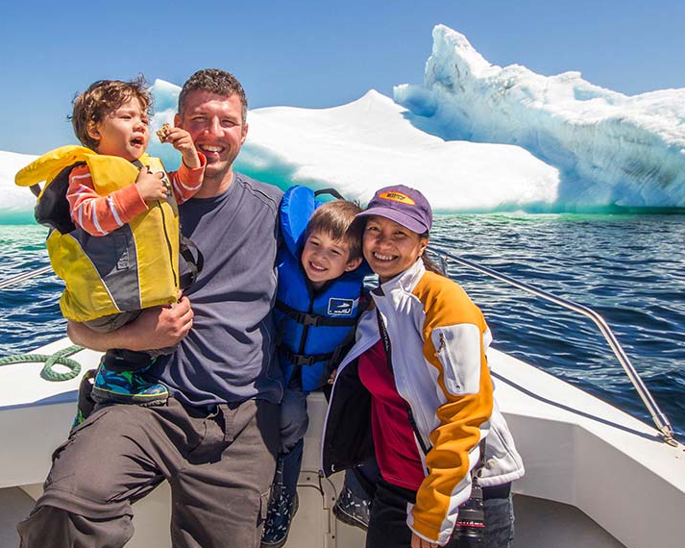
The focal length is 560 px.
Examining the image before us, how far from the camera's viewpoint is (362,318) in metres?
1.65

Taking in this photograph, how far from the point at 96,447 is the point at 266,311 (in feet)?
1.93

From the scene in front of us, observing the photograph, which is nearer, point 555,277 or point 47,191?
point 47,191

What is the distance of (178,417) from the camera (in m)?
1.40

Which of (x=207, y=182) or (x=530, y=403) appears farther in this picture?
(x=530, y=403)

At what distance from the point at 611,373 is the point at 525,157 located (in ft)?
62.5

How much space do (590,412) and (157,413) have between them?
4.54 feet

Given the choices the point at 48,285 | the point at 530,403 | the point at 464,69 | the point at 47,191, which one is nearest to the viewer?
the point at 47,191

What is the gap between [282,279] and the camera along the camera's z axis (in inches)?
68.0

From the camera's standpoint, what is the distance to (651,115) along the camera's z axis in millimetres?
20238

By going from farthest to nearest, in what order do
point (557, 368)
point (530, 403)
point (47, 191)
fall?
point (557, 368) > point (530, 403) > point (47, 191)

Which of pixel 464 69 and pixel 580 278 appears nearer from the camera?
pixel 580 278

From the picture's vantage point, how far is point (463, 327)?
1.33 meters

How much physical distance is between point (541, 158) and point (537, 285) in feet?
55.3

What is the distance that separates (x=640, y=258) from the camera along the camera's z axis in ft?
37.7

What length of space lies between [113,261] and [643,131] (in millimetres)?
21143

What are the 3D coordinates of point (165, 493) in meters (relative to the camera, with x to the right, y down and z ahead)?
(-0.55, 0.68, 1.74)

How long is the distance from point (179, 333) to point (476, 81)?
25289 millimetres

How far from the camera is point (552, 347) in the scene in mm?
5573

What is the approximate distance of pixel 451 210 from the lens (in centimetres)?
1996

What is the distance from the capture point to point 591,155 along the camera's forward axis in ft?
70.9

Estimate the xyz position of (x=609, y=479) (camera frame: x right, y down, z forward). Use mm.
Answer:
(740, 571, 1718)

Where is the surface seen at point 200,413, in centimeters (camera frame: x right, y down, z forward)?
(-38, 37, 147)
